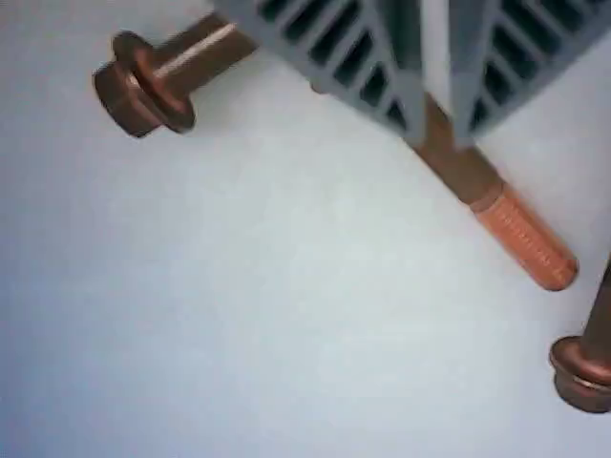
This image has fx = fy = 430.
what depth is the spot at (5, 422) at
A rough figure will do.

Around 0.18 metres.

